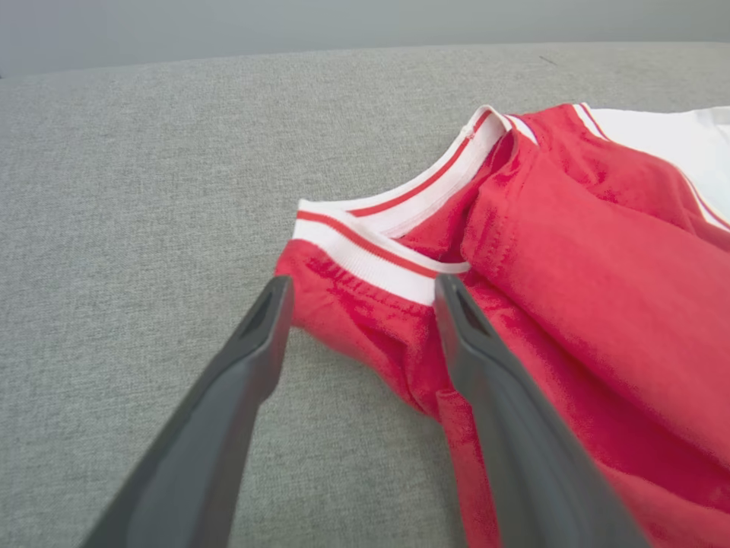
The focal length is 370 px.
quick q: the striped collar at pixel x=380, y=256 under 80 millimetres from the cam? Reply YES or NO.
NO

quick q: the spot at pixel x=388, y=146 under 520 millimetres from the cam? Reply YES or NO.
YES

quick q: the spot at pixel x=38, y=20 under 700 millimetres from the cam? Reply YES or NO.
YES

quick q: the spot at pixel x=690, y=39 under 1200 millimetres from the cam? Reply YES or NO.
YES

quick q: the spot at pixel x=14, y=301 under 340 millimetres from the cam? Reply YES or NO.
YES

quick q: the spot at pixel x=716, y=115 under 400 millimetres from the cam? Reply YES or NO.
YES

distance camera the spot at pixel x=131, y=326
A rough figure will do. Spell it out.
one hundred fifty-nine millimetres

